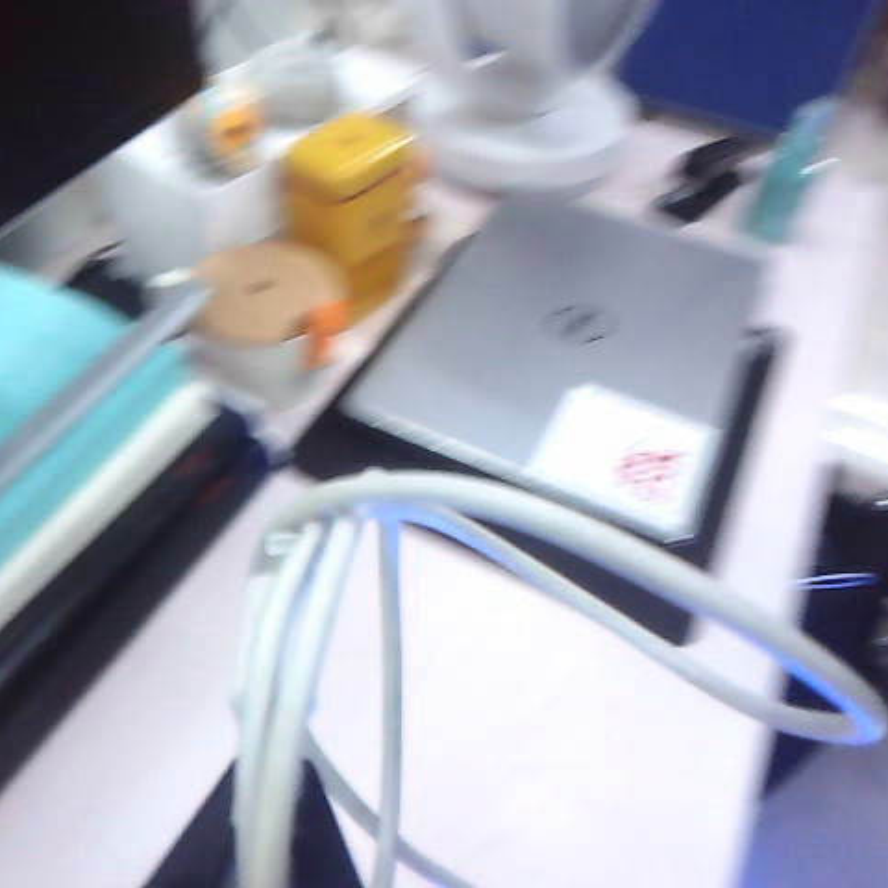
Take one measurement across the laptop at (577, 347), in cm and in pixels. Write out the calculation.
True size ~ 23.1 cm
Edge pixels: (433, 291), (733, 408)
Apparent size = sqrt((733 - 433)**2 + (408 - 291)**2) = 322 px
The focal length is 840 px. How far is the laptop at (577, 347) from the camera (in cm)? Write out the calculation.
Depth = focal length * true size / apparent size = 840 * 23.1 / 322 = 60.3 cm
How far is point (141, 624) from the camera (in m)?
0.48
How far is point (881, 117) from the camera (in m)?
2.54
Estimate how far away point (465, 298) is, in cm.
64.7
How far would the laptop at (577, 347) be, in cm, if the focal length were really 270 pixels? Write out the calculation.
Depth = focal length * true size / apparent size = 270 * 23.1 / 322 = 19.4 cm
